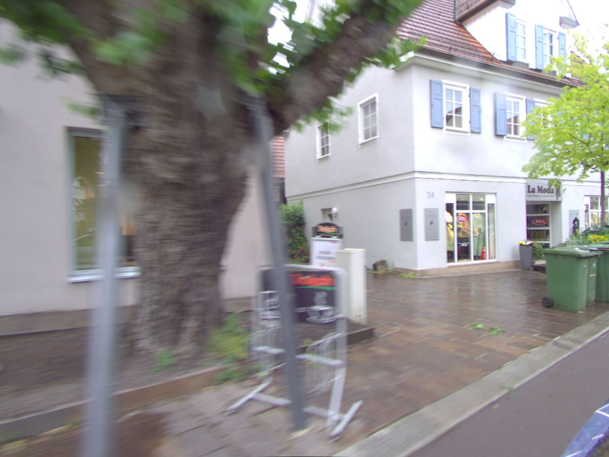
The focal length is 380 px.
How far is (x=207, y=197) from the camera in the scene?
2.82 meters

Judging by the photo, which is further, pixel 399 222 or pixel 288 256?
pixel 399 222

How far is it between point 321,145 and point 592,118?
9544 millimetres

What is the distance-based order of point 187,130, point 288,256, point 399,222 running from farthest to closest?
point 399,222 > point 288,256 > point 187,130

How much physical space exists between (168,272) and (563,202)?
1516 cm

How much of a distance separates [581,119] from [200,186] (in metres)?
10.5

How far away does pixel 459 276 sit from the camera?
1144 cm

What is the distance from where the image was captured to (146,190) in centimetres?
308

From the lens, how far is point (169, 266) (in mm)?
3311

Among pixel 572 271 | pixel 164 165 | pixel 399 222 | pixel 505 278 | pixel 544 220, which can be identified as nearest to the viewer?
pixel 164 165

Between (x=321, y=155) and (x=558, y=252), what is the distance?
1045 centimetres

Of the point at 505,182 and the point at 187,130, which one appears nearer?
the point at 187,130

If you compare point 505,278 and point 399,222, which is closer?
point 505,278

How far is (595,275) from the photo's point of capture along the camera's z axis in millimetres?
7042

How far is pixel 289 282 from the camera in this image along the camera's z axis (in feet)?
31.6

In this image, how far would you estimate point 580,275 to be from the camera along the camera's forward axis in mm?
6541

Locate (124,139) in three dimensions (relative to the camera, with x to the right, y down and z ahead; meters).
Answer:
(-1.26, -0.60, 2.63)

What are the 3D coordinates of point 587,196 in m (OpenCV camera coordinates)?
(10.93, -1.20, 14.58)

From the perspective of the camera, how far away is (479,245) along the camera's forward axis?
42.0 ft

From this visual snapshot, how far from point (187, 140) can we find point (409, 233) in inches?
375

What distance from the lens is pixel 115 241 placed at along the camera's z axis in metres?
2.38

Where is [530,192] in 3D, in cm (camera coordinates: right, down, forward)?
(777, -120, 1302)

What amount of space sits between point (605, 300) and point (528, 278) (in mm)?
2700
